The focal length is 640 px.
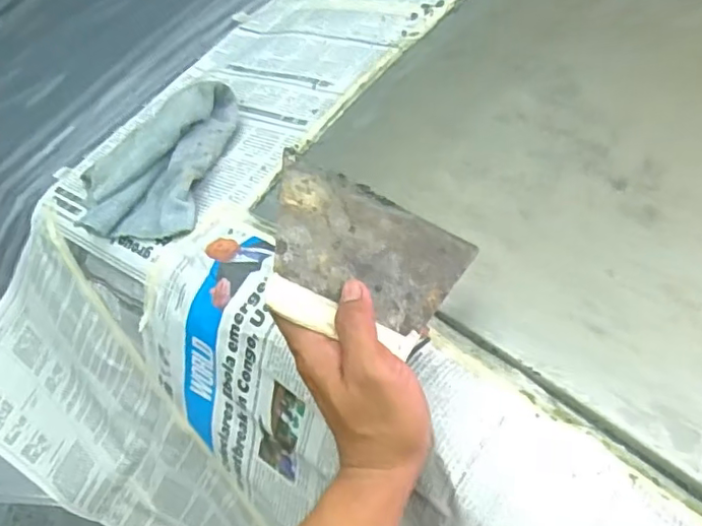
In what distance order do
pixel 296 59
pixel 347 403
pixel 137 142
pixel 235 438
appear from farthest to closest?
pixel 296 59
pixel 137 142
pixel 235 438
pixel 347 403

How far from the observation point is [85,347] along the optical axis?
0.684 metres

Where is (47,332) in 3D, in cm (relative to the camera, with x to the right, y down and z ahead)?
(-35.6, 8.2, 75.2)

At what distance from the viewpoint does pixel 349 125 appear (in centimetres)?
60.1

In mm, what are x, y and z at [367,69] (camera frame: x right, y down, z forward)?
(17, -200, 658)

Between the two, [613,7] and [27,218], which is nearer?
[613,7]

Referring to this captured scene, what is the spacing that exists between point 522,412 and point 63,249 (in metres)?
0.505

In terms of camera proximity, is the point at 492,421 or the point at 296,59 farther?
the point at 296,59

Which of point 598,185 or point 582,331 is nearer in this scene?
point 582,331

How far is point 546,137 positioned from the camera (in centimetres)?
52.3

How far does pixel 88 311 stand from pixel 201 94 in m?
0.254

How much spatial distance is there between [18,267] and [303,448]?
0.464 m

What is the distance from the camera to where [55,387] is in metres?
0.764

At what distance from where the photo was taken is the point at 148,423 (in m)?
0.673

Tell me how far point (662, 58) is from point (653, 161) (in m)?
0.121

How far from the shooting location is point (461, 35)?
0.645 meters

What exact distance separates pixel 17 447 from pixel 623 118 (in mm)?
769

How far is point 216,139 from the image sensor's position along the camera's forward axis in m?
0.640

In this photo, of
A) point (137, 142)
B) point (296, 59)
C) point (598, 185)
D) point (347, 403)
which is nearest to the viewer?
point (347, 403)

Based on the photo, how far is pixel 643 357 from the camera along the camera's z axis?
0.405 metres

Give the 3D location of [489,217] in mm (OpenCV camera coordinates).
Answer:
(106, -35, 491)

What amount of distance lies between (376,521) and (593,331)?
18.9cm

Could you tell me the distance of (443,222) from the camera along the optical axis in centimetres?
49.5
